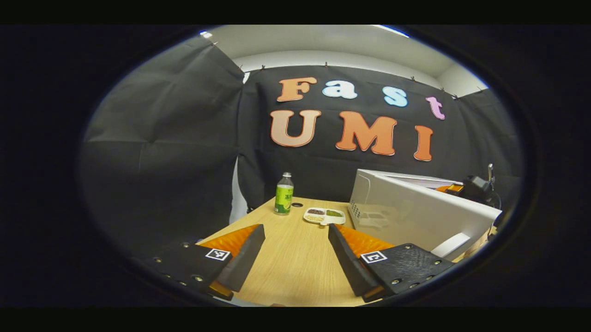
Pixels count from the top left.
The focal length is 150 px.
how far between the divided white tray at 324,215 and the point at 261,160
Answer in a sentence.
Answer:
distance from the divided white tray at 324,215 to the point at 261,160 is roughly 655 mm
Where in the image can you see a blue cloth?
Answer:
The camera can't see the blue cloth from here.
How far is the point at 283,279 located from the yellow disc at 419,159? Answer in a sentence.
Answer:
I don't see any yellow disc in this image.
